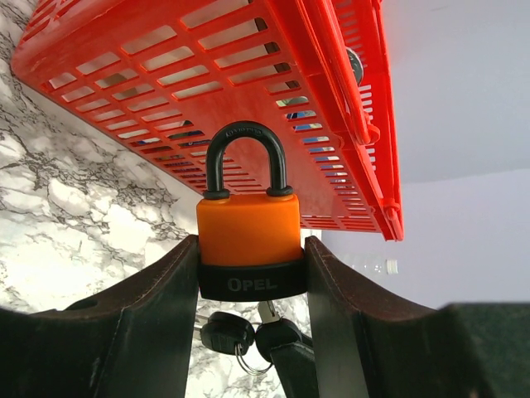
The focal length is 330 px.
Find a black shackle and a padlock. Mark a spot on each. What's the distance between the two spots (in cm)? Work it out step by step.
Black shackle: pixel (236, 130), depth ≈ 12.1 cm
Padlock: pixel (249, 232), depth ≈ 12.6 cm
Difference in the image plane ≈ 3.9 cm
Depth difference = 12.6 - 12.1 = 0.5 cm
Distance = √(difference in the image plane² + depth difference²) = √(3.9² + 0.5²) = 3.9 cm
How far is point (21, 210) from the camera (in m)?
0.241
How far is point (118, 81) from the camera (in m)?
0.225
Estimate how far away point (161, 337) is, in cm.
8.6
